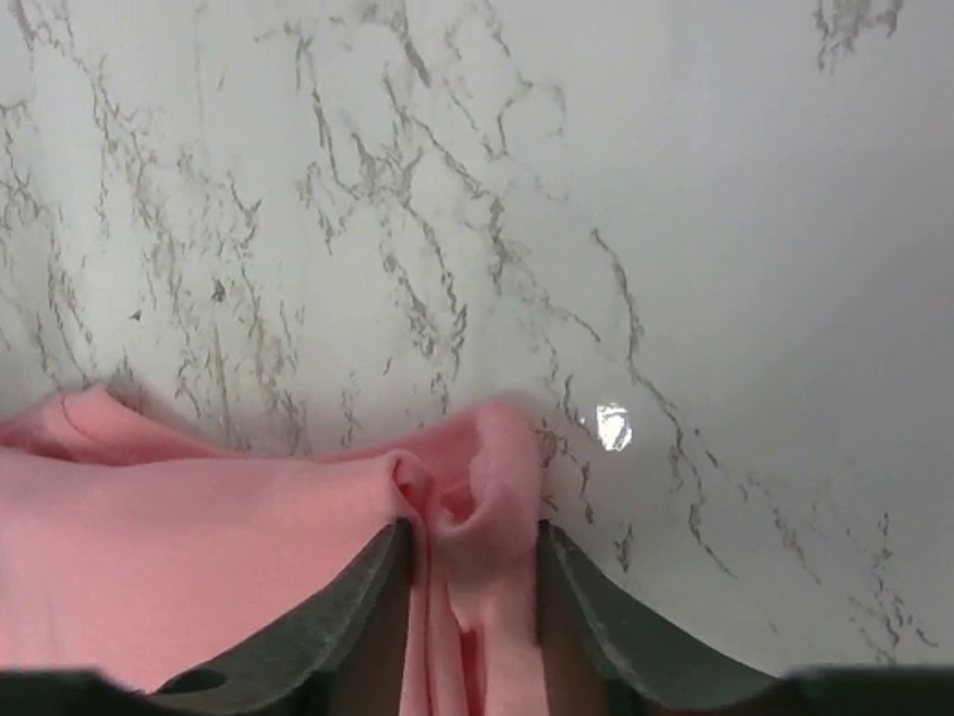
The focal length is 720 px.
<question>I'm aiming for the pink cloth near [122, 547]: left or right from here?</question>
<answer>left</answer>
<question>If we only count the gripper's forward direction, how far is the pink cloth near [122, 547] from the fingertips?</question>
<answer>~0.020 m</answer>
